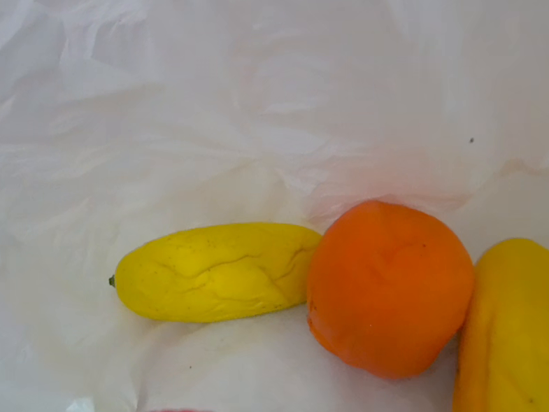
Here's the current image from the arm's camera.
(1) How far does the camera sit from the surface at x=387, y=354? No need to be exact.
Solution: 20 centimeters
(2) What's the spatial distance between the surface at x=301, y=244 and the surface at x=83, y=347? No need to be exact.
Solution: 13 centimeters
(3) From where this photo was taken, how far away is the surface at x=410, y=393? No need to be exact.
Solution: 22 centimeters
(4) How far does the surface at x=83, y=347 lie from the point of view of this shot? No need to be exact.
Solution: 25 centimeters
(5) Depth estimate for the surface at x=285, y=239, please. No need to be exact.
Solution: 25 centimeters
